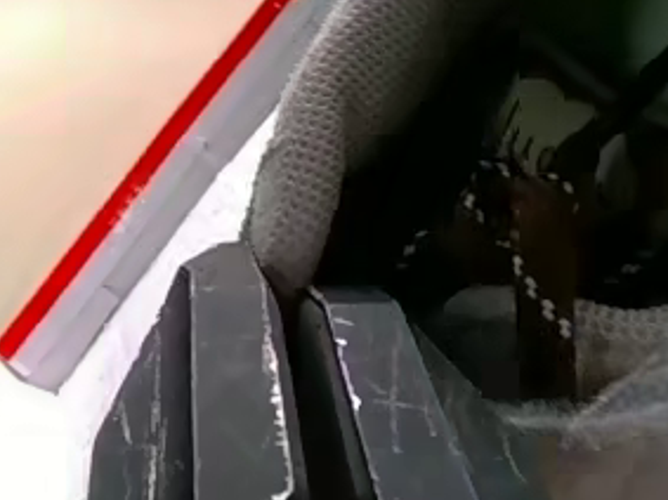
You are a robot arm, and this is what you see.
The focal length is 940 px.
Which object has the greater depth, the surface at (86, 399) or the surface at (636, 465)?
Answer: surface at (86, 399)
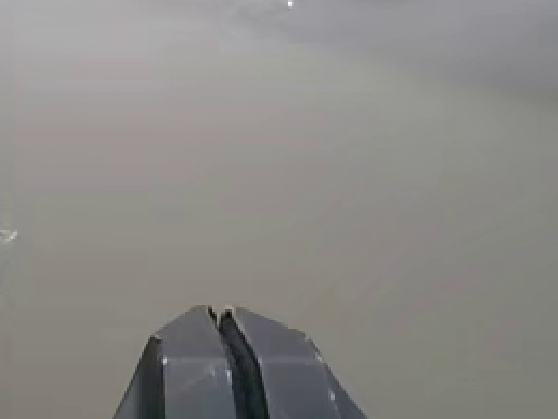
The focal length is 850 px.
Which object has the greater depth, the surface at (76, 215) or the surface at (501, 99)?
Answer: surface at (501, 99)
